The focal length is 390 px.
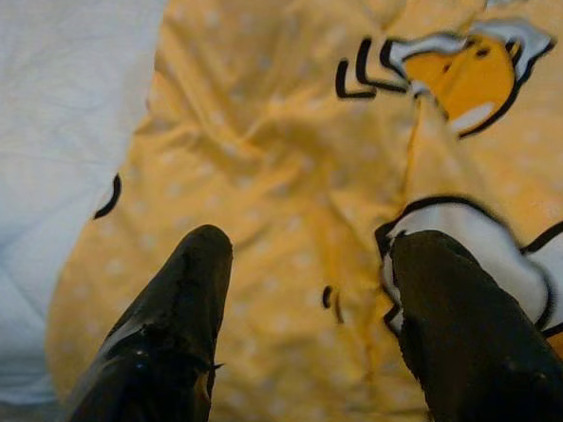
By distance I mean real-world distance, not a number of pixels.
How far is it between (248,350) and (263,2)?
0.739ft

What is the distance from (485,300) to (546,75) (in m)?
0.33

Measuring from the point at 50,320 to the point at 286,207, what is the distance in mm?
186

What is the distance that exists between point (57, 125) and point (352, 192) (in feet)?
0.94

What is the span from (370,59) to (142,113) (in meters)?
0.22

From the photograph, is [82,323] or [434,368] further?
[82,323]

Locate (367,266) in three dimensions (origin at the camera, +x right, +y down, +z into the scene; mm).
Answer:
(54, 36, 243)

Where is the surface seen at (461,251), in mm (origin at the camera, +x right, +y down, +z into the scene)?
(41, 9, 88)

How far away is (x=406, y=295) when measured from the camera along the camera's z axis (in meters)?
0.09

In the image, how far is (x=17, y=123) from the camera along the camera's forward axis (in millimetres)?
363

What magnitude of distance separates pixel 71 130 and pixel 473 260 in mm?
367

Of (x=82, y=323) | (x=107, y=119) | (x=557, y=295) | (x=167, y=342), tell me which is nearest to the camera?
(x=167, y=342)

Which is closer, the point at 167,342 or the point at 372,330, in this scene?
the point at 167,342

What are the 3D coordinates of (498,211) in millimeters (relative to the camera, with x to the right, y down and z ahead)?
(130, 0, 228)

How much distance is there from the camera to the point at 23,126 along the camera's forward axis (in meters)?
0.36

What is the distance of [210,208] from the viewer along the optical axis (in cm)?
27.6

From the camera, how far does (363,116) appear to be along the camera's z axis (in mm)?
231

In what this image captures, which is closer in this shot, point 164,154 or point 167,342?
point 167,342

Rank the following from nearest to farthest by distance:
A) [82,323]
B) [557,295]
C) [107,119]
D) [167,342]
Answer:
[167,342]
[557,295]
[82,323]
[107,119]

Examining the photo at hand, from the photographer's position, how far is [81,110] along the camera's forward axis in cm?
36.8

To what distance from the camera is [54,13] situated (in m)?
0.49

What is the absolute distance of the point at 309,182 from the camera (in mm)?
264

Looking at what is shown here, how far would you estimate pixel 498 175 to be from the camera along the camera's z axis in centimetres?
26.4
